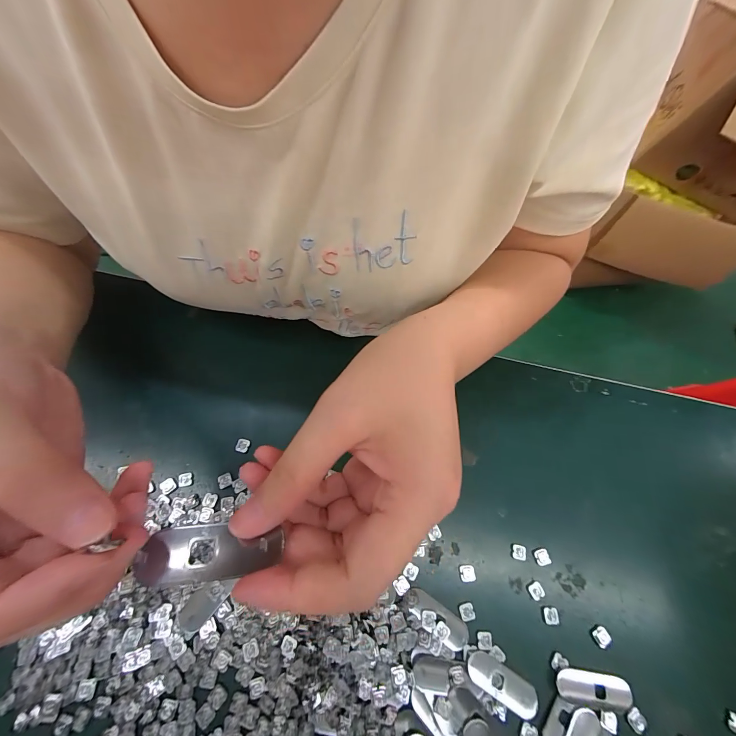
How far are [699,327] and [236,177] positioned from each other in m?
1.64

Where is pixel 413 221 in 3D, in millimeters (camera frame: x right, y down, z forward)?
(26, -85, 187)

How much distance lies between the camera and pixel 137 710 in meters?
0.20

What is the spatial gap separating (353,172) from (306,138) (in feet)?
0.09

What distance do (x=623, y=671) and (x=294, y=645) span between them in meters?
0.23

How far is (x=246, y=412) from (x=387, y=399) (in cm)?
20.7

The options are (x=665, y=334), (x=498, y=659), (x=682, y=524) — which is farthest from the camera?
(x=665, y=334)

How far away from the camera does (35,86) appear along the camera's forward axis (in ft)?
0.50

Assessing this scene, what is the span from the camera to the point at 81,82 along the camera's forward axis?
146 millimetres

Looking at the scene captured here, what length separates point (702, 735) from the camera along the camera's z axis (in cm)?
21.7

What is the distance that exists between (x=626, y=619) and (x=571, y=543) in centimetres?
5.6

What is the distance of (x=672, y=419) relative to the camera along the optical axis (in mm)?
306

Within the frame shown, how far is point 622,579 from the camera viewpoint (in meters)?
0.25

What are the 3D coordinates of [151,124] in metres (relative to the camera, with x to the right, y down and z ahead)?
(-0.109, -0.122, 0.159)

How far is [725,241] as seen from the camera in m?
0.89

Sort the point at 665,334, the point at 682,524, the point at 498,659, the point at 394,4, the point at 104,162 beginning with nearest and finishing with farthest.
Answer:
the point at 394,4 → the point at 104,162 → the point at 498,659 → the point at 682,524 → the point at 665,334

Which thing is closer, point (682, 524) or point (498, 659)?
point (498, 659)

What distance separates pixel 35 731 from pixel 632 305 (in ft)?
5.79

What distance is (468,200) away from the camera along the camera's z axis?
18.4 centimetres

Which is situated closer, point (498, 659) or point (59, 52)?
point (59, 52)

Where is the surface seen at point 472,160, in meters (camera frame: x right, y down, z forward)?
(0.055, -0.109, 0.169)

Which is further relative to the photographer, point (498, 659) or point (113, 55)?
point (498, 659)

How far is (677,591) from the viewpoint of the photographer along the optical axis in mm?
253
